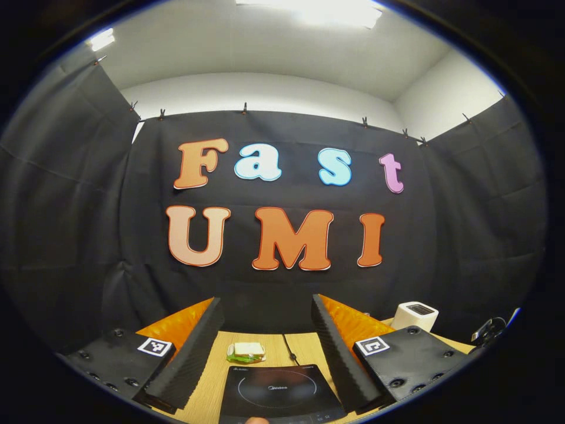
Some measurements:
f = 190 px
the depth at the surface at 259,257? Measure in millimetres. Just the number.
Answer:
804
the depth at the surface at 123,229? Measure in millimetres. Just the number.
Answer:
658
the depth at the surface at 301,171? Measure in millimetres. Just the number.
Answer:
922
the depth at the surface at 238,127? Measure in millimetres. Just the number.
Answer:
975
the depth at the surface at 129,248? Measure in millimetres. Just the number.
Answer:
660
